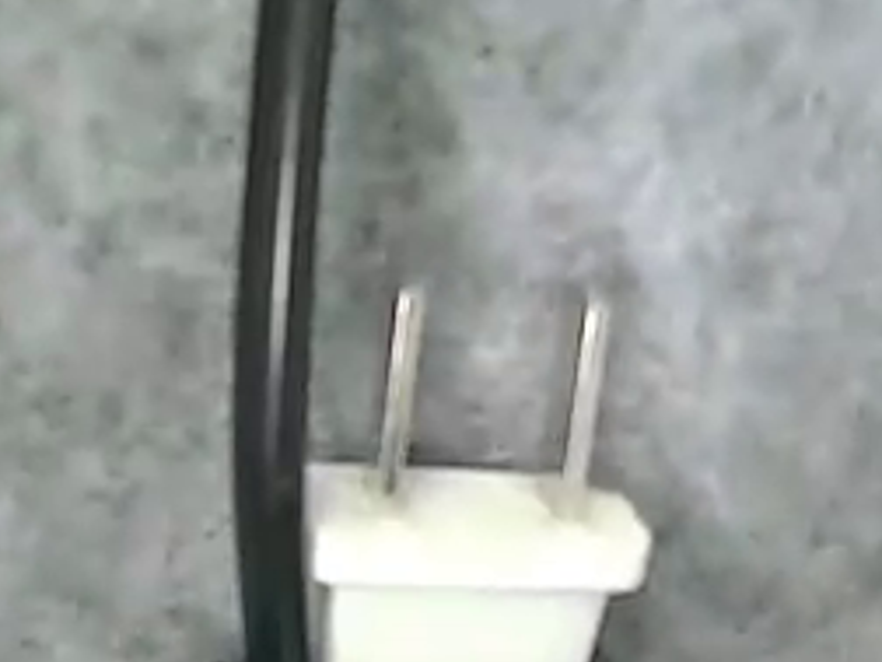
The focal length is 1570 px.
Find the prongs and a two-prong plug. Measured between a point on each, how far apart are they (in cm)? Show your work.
Prongs: pixel (586, 387), depth ≈ 11.0 cm
Two-prong plug: pixel (460, 611), depth ≈ 10.3 cm
Difference across the image ≈ 1.8 cm
Depth difference = 11.0 − 10.3 = 0.7 cm
Straight-line distance = √(difference across the image² + depth difference²) = √(1.8² + 0.7²) = 1.9 cm
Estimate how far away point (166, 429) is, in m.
0.11
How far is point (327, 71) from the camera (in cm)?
9.2
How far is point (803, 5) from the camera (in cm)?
10.1
